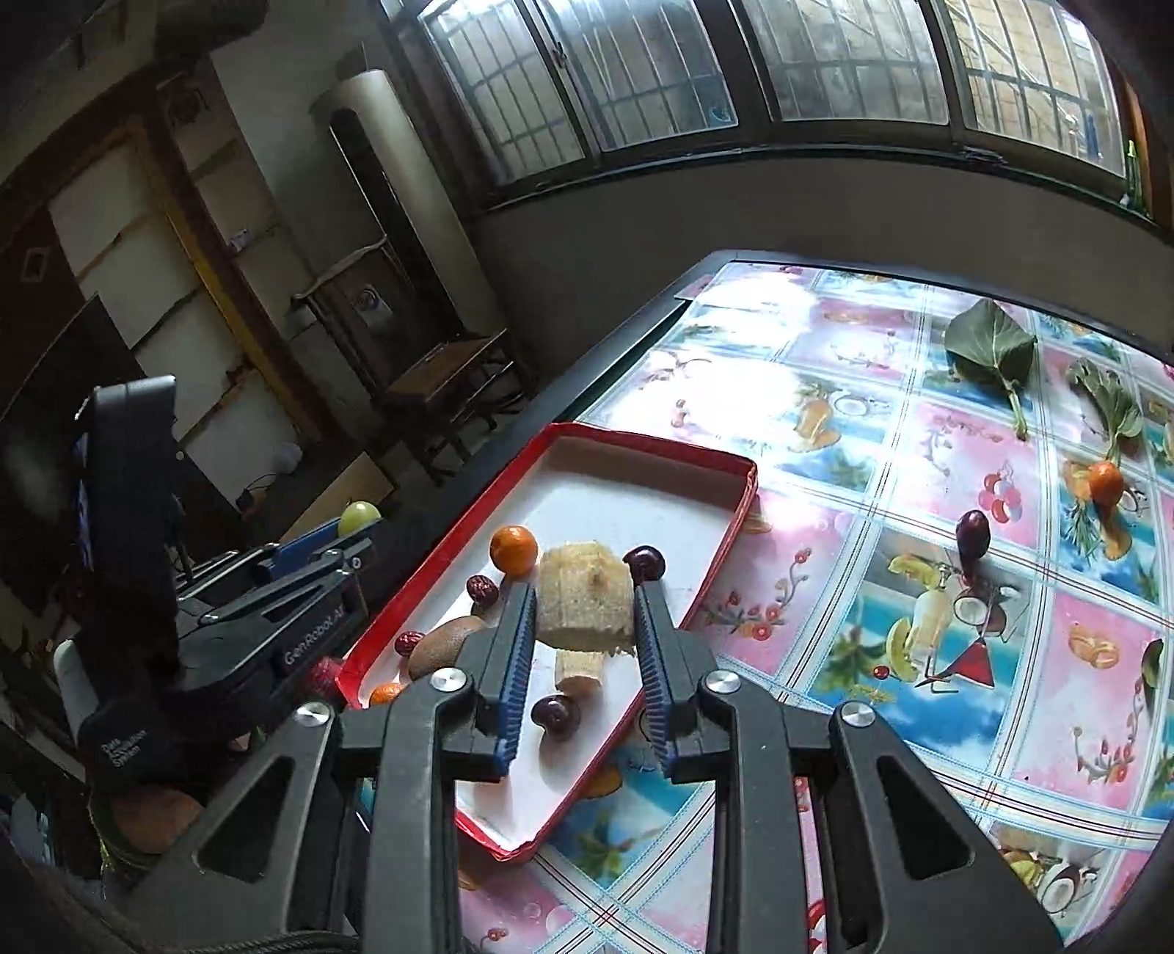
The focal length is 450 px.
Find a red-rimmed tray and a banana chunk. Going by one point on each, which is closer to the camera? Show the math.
Red-rimmed tray: at (617, 488), depth ≈ 36.5 cm
Banana chunk: at (585, 584), depth ≈ 11.1 cm
Comparison: 11.1 < 36.5
Answer: banana chunk
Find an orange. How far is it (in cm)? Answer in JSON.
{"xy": [511, 548], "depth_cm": 31.7}
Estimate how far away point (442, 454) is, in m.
1.901
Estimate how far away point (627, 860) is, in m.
0.171
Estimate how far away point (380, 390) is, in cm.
154.9
